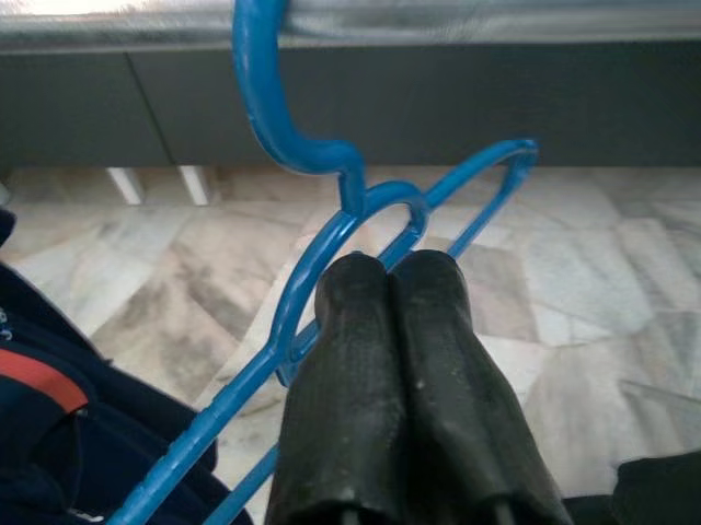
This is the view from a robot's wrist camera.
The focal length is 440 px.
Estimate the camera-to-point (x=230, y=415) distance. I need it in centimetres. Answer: 11.3
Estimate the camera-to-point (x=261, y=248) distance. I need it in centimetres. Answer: 92.0
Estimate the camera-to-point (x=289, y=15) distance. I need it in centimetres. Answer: 7.8
